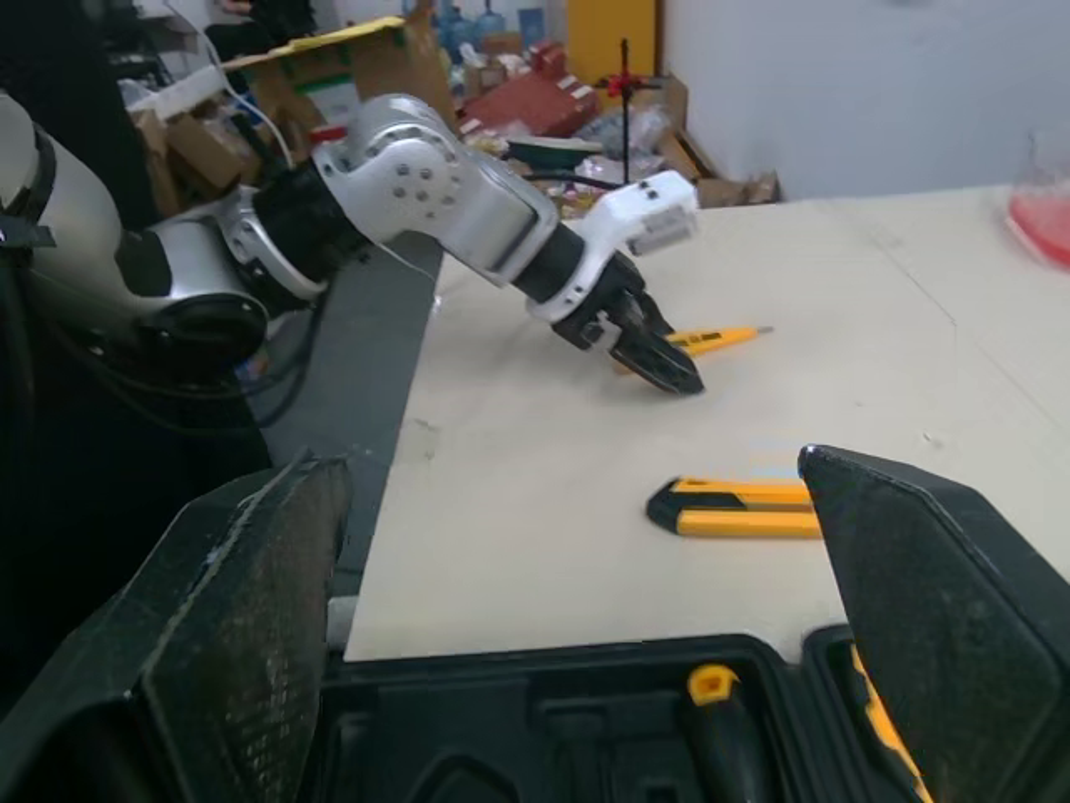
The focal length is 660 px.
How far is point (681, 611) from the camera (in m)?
0.295
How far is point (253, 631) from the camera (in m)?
0.064
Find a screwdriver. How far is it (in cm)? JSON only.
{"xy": [733, 765], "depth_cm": 22.3}
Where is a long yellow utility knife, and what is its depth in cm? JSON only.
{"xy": [696, 509], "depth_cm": 33.2}
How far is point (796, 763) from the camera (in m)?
0.219
